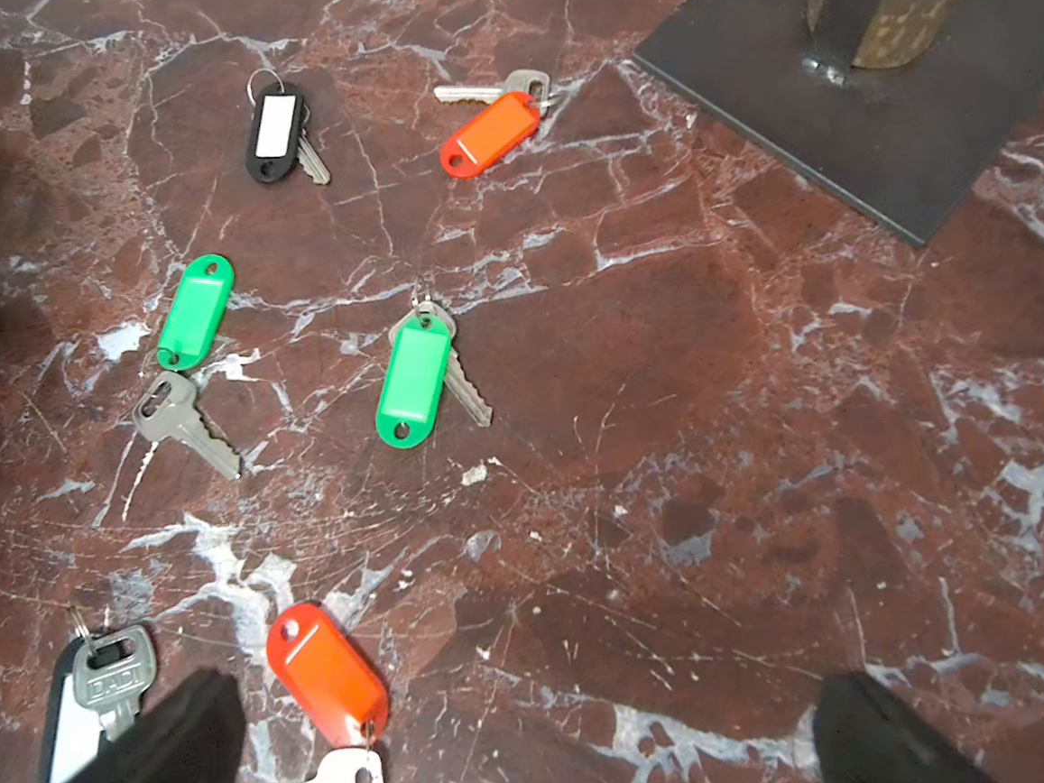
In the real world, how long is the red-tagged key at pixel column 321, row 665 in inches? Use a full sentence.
Based on the photo, the length of the red-tagged key at pixel column 321, row 665 is estimated at 1.9 inches.
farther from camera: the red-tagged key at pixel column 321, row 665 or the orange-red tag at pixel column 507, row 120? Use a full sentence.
In this photo, of the red-tagged key at pixel column 321, row 665 and the orange-red tag at pixel column 507, row 120, the more distant one is the orange-red tag.
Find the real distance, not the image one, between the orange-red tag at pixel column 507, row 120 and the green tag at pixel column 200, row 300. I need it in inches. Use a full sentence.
As the crow flies, the orange-red tag at pixel column 507, row 120 to the green tag at pixel column 200, row 300 is 5.8 inches.
